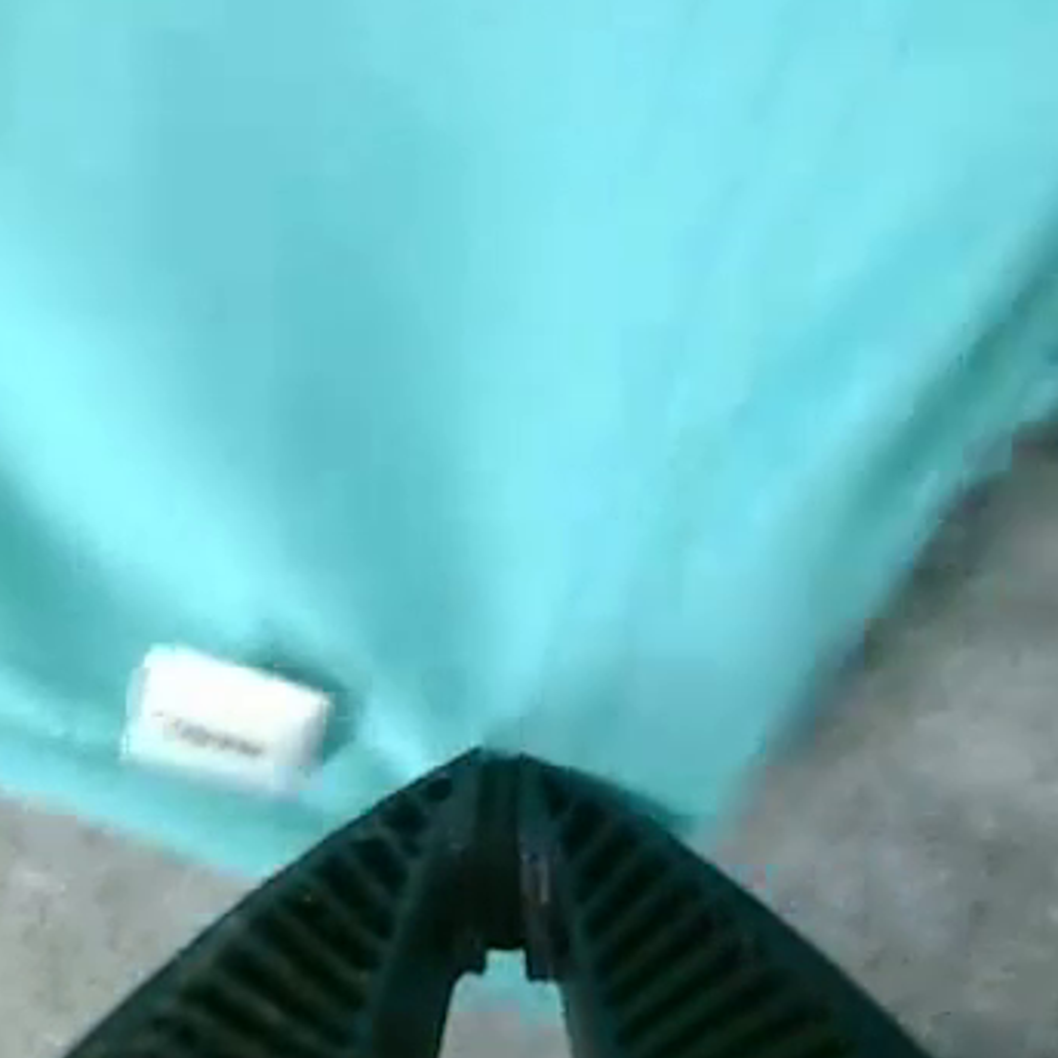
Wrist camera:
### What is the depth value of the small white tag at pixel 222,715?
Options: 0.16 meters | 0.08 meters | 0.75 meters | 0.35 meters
0.16 meters

